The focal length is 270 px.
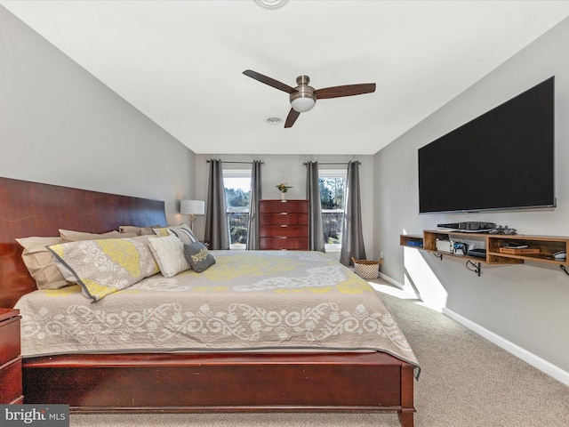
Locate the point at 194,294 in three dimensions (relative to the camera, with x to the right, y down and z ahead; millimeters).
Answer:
(-543, 489, 1615)

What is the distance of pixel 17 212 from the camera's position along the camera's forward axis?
167 centimetres

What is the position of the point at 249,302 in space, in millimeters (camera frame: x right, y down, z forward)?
(-208, 529, 1592)

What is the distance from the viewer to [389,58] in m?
2.19

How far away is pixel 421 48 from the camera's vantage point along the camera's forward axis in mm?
2066

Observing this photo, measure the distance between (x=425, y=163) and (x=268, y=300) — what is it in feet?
8.57

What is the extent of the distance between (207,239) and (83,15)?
4.01 metres

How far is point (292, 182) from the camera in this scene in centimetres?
559

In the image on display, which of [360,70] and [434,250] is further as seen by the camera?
[434,250]

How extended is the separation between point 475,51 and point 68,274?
3.29 meters

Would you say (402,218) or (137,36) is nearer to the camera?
(137,36)

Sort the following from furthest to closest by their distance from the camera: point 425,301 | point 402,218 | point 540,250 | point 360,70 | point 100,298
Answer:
point 402,218
point 425,301
point 360,70
point 540,250
point 100,298

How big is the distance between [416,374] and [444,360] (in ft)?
2.88

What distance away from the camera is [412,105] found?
10.2ft

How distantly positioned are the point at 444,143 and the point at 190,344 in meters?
2.97

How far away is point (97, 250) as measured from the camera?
1.67 m

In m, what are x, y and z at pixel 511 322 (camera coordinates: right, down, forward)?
(1.93, 0.93, 2.28)

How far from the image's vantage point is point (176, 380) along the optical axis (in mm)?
1520

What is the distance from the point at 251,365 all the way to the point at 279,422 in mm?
387

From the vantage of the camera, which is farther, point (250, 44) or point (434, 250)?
point (434, 250)

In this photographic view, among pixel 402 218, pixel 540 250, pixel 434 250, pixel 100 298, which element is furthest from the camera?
pixel 402 218

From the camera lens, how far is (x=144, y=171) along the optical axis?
10.9 ft

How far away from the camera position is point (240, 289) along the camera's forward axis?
1696mm
